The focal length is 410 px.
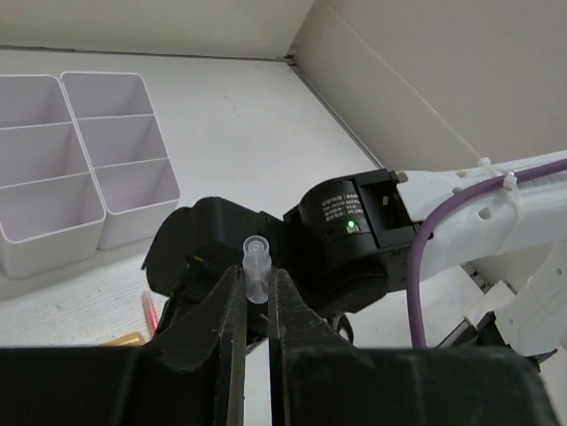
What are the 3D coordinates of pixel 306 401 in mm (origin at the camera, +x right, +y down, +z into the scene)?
(2, 15, 31)

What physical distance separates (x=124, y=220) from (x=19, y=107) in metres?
0.154

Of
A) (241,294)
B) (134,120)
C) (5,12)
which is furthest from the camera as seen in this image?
(5,12)

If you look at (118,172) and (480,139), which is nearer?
(118,172)

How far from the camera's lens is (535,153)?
74.7 cm

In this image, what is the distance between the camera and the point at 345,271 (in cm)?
25.2

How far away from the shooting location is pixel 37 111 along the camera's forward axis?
0.429 meters

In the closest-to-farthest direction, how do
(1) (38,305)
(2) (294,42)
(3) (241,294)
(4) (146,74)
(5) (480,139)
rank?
1. (3) (241,294)
2. (1) (38,305)
3. (4) (146,74)
4. (5) (480,139)
5. (2) (294,42)

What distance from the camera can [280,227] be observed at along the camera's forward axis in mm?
294

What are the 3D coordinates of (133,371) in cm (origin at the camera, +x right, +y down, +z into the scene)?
(-1.4, 1.4, 3.6)

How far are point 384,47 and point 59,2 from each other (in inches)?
24.68

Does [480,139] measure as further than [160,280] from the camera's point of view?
Yes

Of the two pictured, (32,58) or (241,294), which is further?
(32,58)

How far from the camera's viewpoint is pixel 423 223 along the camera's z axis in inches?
10.16

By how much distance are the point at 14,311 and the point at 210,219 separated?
27.7cm

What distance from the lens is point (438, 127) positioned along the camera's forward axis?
2.812ft

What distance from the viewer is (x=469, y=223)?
0.270 meters

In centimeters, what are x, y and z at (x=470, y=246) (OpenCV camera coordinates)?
(12.9, 2.3, 28.0)

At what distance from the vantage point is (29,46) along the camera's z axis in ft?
2.091

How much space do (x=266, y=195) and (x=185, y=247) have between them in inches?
16.86

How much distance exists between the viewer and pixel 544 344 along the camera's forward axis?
0.462 meters

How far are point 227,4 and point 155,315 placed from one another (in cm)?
62.9

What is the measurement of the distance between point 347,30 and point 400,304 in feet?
2.110
